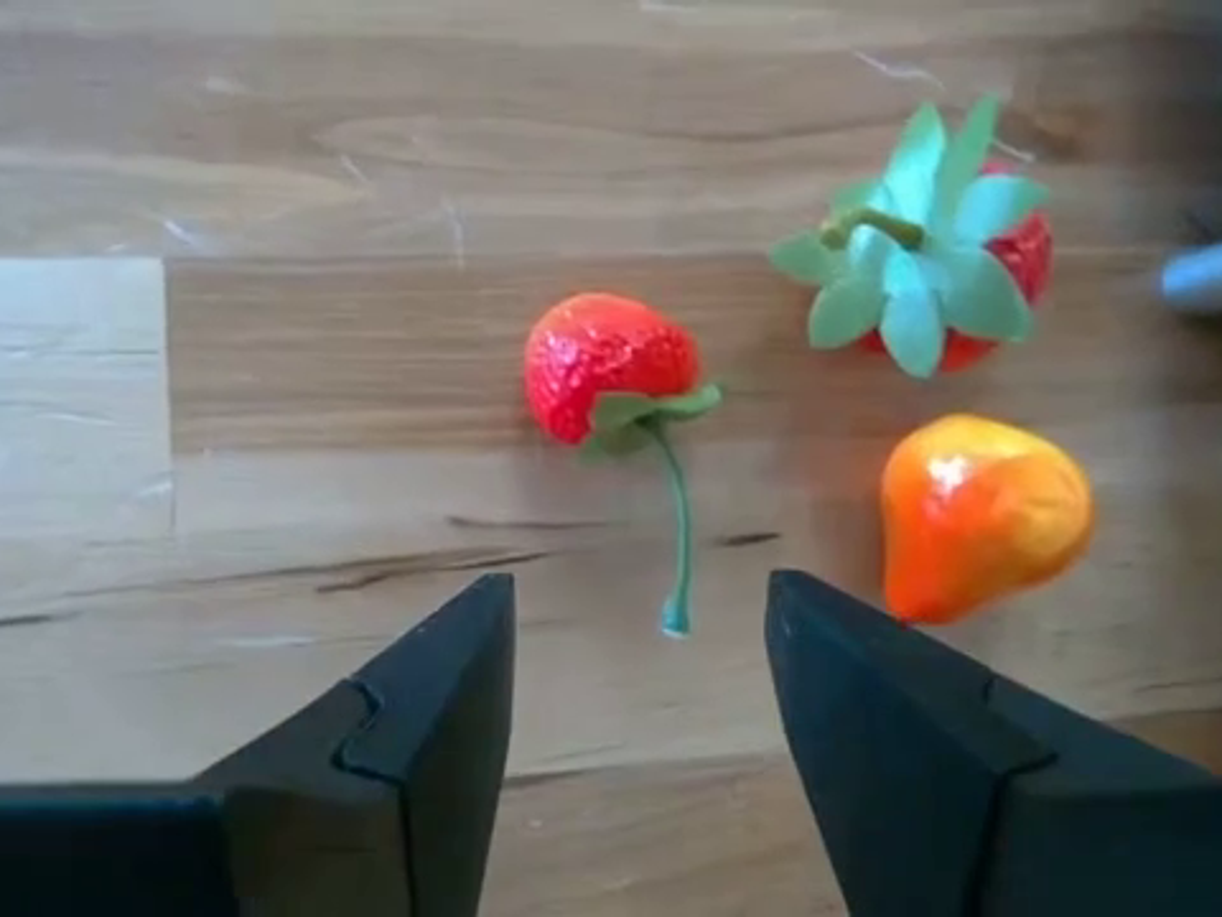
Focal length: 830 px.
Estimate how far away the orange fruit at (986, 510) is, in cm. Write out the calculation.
Physical size ≈ 2.9 cm
Edges: (983, 418), (989, 601)
Apparent size = sqrt((989 - 983)^2 + (601 - 418)^2) = 183 px
Distance from the camera = focal length * physical size / apparent size = 830 * 2.9 / 183 = 13.2 cm
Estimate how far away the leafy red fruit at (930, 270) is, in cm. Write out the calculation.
Physical size ≈ 3.3 cm
Edges: (884, 177), (975, 359)
Apparent size = sqrt((975 - 884)^2 + (359 - 177)^2) = 203 px
Distance from the camera = focal length * physical size / apparent size = 830 * 3.3 / 203 = 13.5 cm
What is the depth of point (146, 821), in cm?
3.4
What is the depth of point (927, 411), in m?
0.15
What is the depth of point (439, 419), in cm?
13.7
